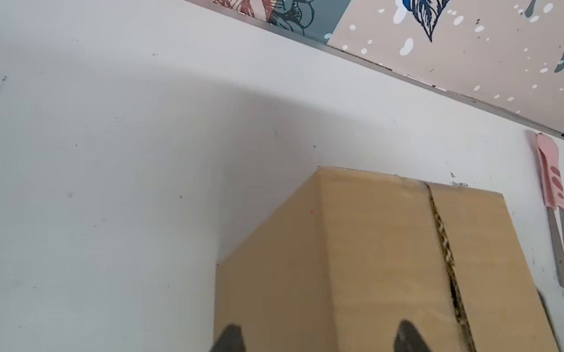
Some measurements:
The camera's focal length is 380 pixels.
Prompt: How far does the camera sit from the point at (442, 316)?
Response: 0.17 m

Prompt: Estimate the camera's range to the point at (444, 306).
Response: 0.17 m

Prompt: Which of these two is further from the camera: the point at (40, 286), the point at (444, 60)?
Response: the point at (444, 60)

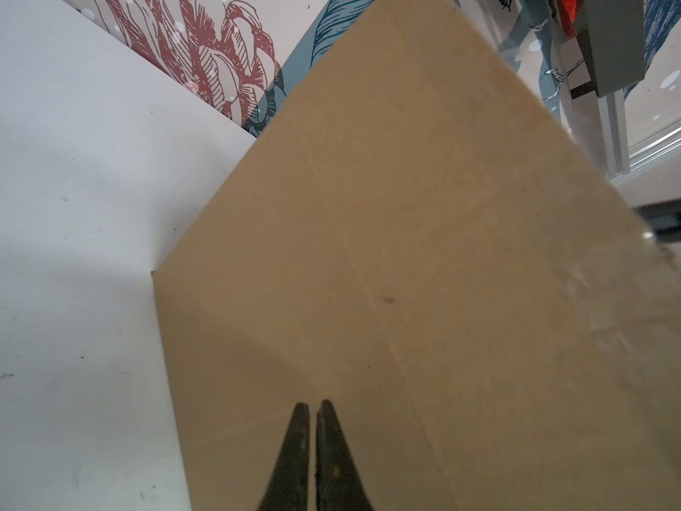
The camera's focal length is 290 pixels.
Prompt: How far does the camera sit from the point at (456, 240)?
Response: 0.09 m

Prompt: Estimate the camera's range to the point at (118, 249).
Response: 0.19 m

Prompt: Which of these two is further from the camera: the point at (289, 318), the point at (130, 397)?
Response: the point at (130, 397)

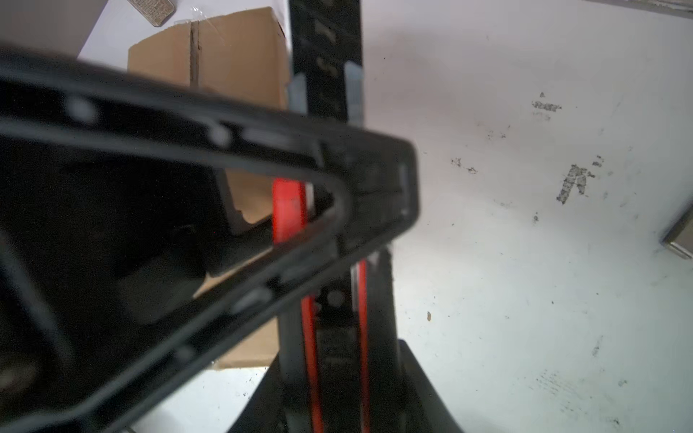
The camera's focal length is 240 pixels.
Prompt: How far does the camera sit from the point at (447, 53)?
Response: 0.33 m

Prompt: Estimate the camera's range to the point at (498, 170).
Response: 0.29 m

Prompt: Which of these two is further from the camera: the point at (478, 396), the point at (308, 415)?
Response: the point at (478, 396)

